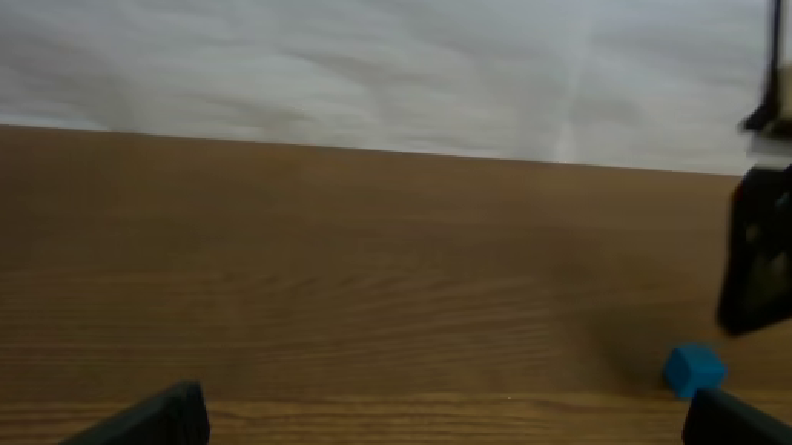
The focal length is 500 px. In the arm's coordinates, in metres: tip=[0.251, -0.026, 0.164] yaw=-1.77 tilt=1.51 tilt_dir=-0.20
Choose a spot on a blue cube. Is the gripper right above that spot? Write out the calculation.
Blue cube: pixel (694, 369)
Going straight down, the gripper lands: below the picture
Offset right in the picture ≈ 0.180 m
Offset up in the picture ≈ 0.189 m
Picture right, in the arm's axes = (cos(yaw), sin(yaw)) = (cos(-1.77), sin(-1.77)) = (-0.198, -0.980)
Picture up, in the arm's axes = (-sin(yaw), cos(yaw)) = (0.980, -0.198)
Move = offset right · picture right + offset up · picture up = 0.180 · (-0.198, -0.980) + 0.189 · (0.980, -0.198) = (0.150, -0.214) m
Goal = tip + move = (0.251, -0.026) + (0.150, -0.214) = (0.401, -0.240) m
Length of the move = √(0.150² + (-0.214)²) = 0.261 m
Lined up (within 0.02 m)? 0.261 ≥ 0.02, so no
